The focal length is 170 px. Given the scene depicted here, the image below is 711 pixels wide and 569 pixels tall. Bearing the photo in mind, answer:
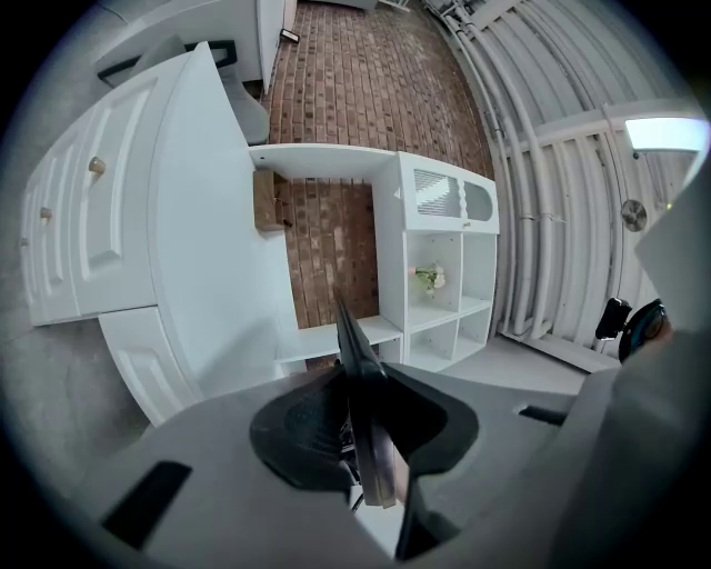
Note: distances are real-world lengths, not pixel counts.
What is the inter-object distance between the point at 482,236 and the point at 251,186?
1.174 meters

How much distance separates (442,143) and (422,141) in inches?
7.82

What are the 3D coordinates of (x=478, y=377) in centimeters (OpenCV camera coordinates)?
(93.4, 73.3, 103.0)

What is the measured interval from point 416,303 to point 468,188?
67.9cm

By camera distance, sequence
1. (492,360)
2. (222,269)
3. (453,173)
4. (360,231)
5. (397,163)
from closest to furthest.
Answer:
1. (222,269)
2. (397,163)
3. (453,173)
4. (360,231)
5. (492,360)

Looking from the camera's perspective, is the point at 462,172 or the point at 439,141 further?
the point at 439,141

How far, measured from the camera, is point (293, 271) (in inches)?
31.81

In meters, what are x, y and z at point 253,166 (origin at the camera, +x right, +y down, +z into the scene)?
(-0.370, -0.418, 0.474)

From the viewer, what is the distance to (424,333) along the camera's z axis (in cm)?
102.8

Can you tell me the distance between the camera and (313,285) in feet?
2.789

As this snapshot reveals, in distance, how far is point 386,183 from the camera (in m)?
0.657

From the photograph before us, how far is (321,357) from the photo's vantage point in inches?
35.84

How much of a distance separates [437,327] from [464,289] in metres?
0.347

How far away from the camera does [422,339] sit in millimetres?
1050

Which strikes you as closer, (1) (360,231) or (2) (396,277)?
(2) (396,277)

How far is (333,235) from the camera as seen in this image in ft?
2.762

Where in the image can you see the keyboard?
(359, 378)

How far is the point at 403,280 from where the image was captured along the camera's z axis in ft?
2.102
